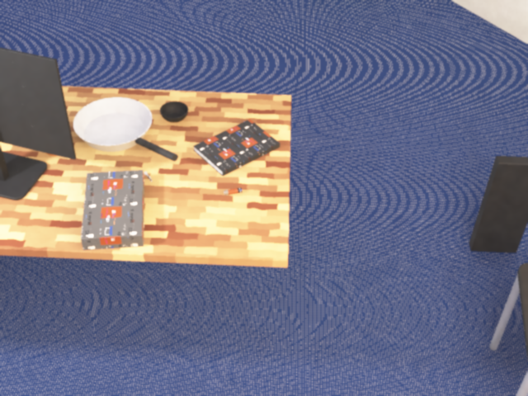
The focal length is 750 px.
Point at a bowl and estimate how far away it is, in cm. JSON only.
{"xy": [174, 111], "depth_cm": 242.7}
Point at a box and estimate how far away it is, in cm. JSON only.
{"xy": [113, 210], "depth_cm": 204.3}
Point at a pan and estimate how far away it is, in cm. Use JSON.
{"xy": [116, 125], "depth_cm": 237.2}
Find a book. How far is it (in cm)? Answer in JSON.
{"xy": [236, 147], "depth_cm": 229.0}
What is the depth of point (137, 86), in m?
4.01
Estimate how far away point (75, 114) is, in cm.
241.6
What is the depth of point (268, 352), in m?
2.81
